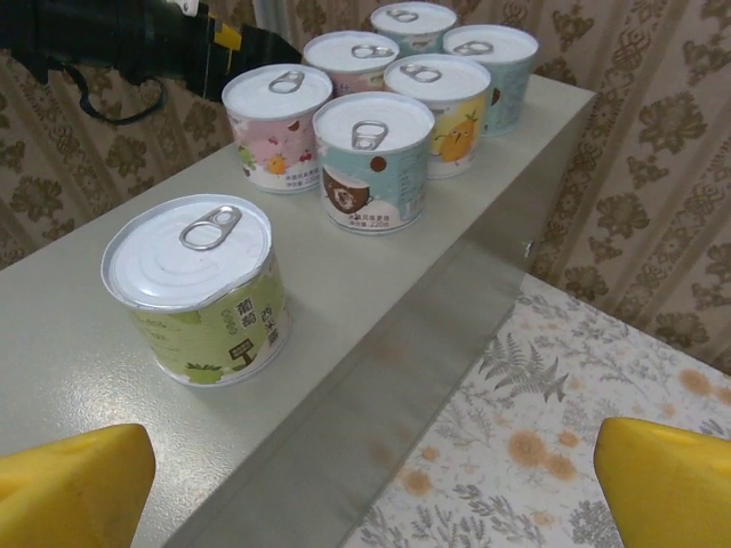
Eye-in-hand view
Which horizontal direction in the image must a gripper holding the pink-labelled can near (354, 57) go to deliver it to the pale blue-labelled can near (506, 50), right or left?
Right
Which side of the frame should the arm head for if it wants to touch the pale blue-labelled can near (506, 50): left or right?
Right
